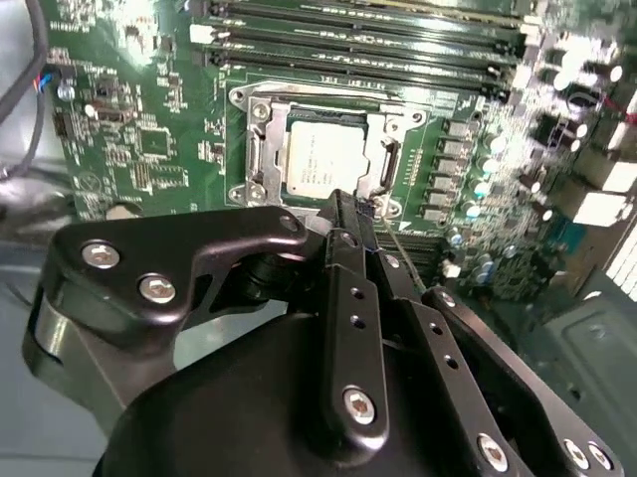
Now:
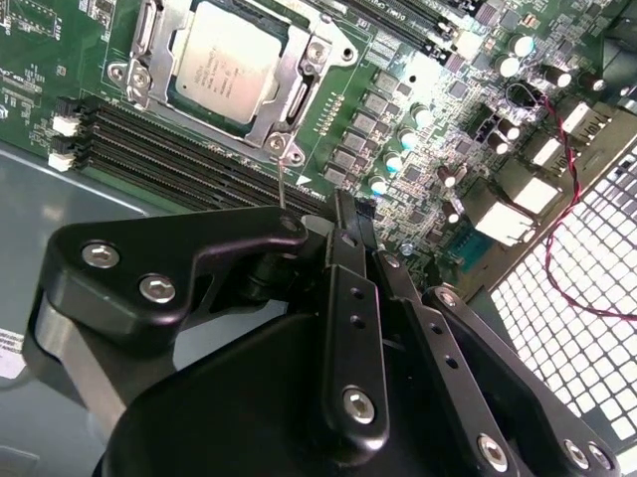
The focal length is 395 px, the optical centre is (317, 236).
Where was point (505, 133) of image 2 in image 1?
[574, 132]
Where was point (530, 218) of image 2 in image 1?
[622, 195]
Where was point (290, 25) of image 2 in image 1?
[366, 114]
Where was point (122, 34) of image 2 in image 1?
[235, 164]
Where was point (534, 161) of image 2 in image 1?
[609, 147]
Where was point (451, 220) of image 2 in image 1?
[545, 217]
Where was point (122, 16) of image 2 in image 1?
[232, 151]
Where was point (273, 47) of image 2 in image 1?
[357, 134]
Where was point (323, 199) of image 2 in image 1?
[425, 234]
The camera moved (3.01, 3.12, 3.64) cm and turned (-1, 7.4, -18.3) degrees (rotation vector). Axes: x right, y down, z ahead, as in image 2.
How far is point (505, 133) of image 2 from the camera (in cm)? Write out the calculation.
Match in image 1: (574, 132)
Lens distortion: small
Corrected for the turn = (574, 132) rotated by (1, -7.4, 18.3) degrees = (527, 205)
Parallax in y = 205 - 133 = 72 px
Pixels from centre = 205 - 236 = -31 px
Depth = (focal length × move down - pixels from centre × move ahead) / parallax = (395 × 3.12 - (-31) × 3.64) / 72 = (1232.4 - (-112.84)) / 72 = 1345.24 / 72 = 18.7 cm
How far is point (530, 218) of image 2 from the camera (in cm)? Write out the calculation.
Match in image 1: (622, 195)
Lens distortion: small
Corrected for the turn = (622, 195) rotated by (1, -7.4, 18.3) degrees = (547, 274)
Parallax in y = 274 - 218 = 56 px
Pixels from centre = 274 - 236 = 38 px
Depth = (focal length × move down - pixels from centre × move ahead) / parallax = (395 × 3.12 - 38 × 3.64) / 56 = (1232.4 - 138.32) / 56 = 1094.08 / 56 = 19.5 cm
